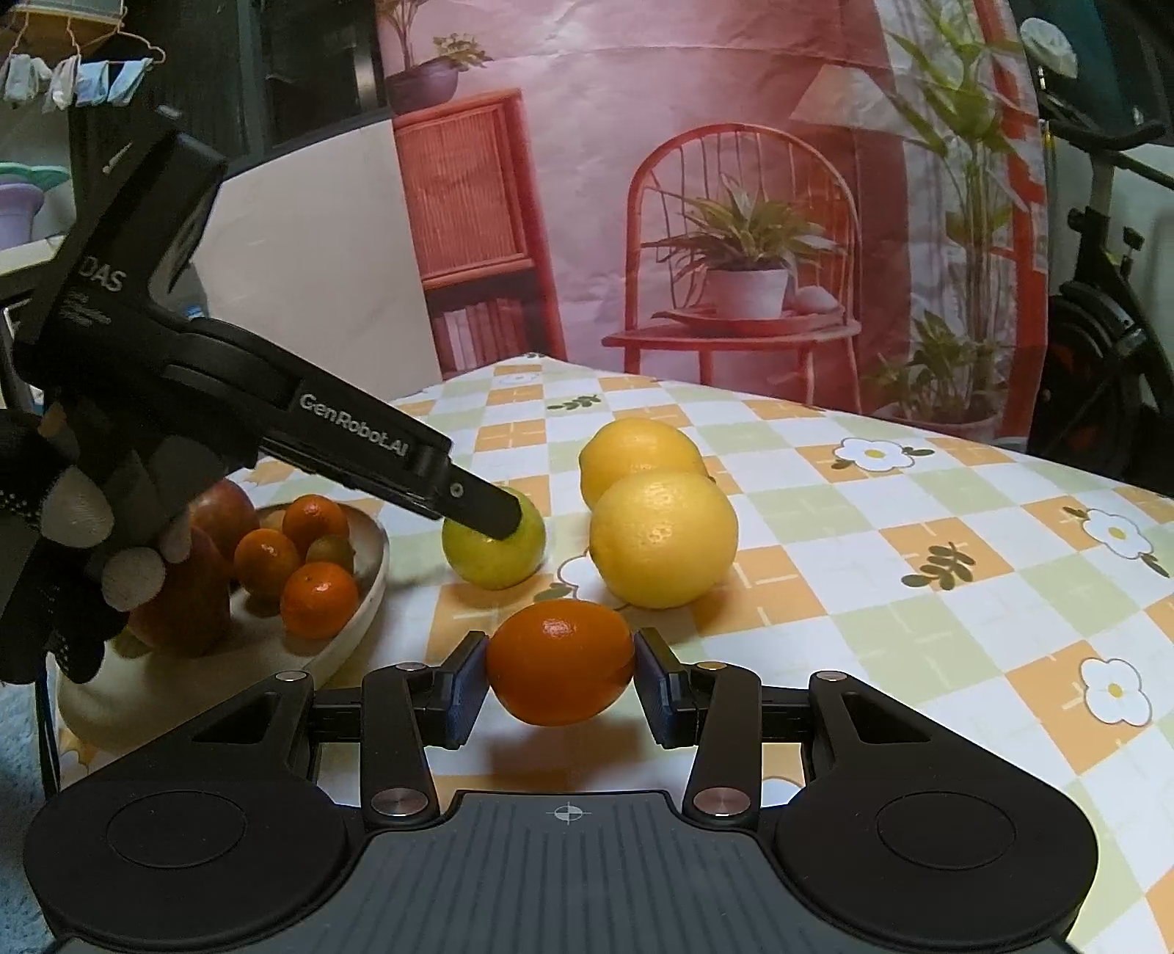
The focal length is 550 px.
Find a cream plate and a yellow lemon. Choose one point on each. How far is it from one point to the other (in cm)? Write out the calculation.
Cream plate: at (140, 693), depth ~ 19.5 cm
Yellow lemon: at (662, 528), depth ~ 19.6 cm
Difference across the image ~ 25.3 cm
Depth difference = 19.6 - 19.5 = 0.1 cm
Total distance = sqrt(difference across the image**2 + depth difference**2) = sqrt(25.3**2 + 0.1**2) = 25.3 cm
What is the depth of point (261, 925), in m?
0.033
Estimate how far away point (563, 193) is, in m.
0.729
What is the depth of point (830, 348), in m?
0.837
